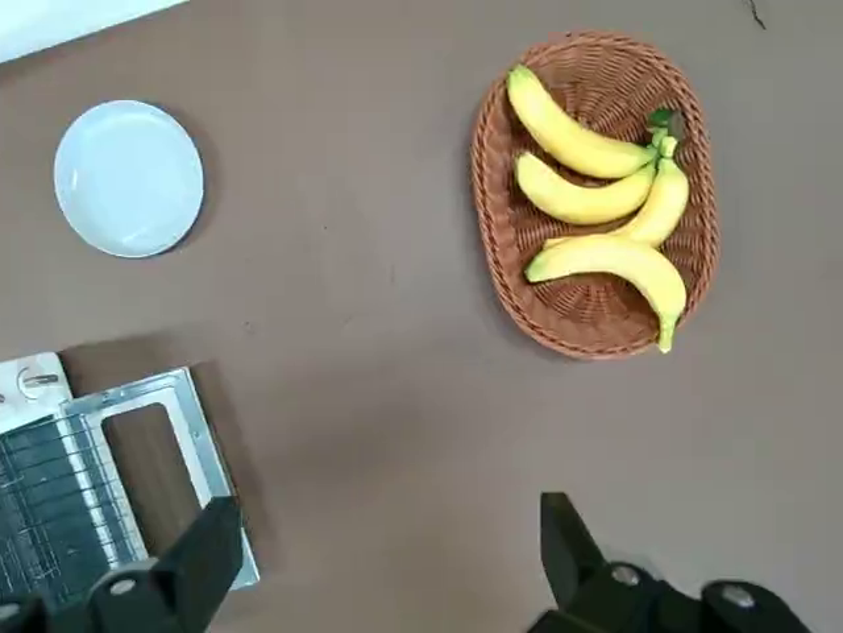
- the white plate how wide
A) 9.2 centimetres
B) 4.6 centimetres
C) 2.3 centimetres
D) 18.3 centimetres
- D) 18.3 centimetres
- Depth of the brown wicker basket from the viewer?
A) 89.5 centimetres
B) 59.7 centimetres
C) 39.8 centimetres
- B) 59.7 centimetres
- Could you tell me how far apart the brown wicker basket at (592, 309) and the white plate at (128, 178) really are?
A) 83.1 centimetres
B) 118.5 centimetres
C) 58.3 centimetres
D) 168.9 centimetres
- C) 58.3 centimetres
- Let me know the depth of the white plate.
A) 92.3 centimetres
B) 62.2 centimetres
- B) 62.2 centimetres
